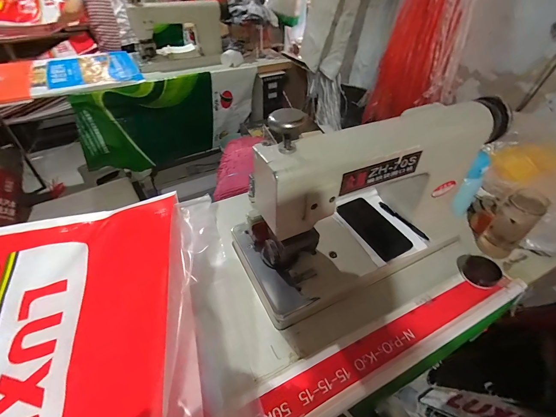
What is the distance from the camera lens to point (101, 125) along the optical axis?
142.0 centimetres

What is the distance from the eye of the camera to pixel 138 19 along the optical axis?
1.333 m

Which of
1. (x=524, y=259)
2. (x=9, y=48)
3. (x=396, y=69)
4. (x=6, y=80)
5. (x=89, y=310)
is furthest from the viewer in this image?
(x=9, y=48)

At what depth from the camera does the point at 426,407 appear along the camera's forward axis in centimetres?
98.3

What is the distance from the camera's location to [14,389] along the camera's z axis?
393mm

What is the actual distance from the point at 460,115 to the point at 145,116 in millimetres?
1442

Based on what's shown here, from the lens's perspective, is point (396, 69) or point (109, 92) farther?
point (109, 92)

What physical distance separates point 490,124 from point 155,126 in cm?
151.7

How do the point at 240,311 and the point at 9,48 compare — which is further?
the point at 9,48

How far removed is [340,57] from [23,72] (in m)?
1.510

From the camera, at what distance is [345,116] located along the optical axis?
1480 millimetres

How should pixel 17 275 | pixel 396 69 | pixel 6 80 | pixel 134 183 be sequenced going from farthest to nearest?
pixel 134 183 > pixel 6 80 > pixel 396 69 > pixel 17 275

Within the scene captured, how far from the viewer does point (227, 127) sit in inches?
71.03

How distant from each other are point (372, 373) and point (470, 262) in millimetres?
320

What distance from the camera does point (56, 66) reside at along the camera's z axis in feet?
4.561

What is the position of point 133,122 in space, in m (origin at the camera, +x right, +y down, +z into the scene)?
(-0.755, -0.447, 1.508)

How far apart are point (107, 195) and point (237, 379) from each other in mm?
1279

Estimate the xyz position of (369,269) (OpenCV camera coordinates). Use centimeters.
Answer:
(17.7, 11.8, 55.9)

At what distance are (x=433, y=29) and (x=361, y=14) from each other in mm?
465

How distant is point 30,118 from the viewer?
1.890 m

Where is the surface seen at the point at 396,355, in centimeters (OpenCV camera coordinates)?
(19.9, 24.7, 48.6)

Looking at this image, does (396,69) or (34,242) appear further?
(396,69)

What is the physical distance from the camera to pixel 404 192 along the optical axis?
62.2 centimetres
